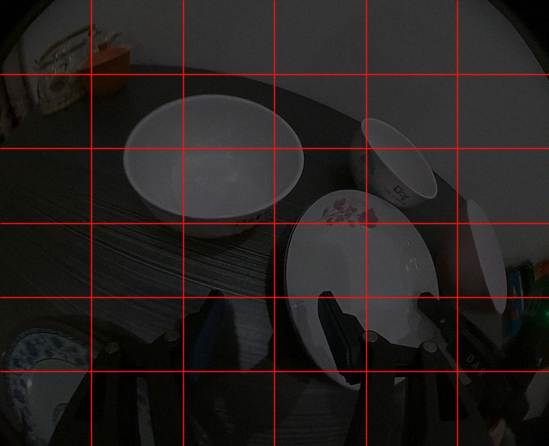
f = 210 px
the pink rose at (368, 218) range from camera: 19.3 cm
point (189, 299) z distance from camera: 13.1 cm
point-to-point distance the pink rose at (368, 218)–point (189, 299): 17.1 cm
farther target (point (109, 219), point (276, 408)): point (109, 219)
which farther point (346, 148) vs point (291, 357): point (346, 148)
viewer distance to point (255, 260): 16.0 cm
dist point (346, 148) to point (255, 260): 21.6 cm
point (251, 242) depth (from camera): 16.6 cm
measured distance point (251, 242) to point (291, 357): 9.3 cm
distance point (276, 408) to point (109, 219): 19.3 cm
